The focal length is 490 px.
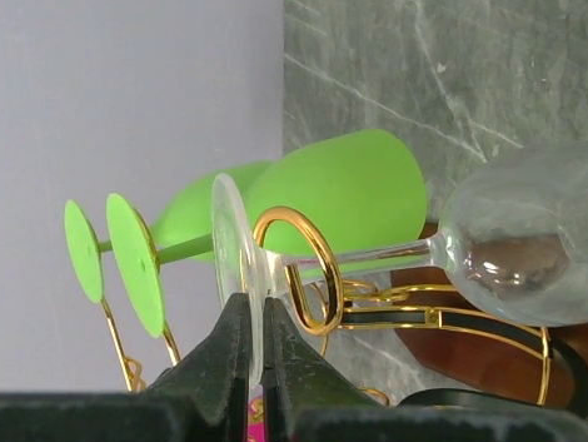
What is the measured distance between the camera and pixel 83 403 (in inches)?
1.31

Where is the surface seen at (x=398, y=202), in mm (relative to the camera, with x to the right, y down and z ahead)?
(58, -10, 278)

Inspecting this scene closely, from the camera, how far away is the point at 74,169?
0.524 meters

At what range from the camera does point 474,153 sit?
403 millimetres

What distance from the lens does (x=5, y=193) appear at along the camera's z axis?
49.1 centimetres

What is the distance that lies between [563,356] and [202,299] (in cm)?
44.2

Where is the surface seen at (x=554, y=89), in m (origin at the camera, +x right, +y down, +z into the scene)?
(0.176, -0.088, 0.343)

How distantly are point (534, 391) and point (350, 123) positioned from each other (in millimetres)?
307

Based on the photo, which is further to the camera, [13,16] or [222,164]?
[222,164]

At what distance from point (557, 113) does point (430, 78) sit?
0.118m

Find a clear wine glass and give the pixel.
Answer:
(566,233)

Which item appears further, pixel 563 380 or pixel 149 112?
pixel 149 112

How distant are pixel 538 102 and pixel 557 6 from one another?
0.060m

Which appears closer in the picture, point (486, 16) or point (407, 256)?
point (407, 256)

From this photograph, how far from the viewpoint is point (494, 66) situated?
0.379 m

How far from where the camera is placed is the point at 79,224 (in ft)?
1.083

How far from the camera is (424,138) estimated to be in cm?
44.5

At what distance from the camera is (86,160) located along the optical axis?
529 mm
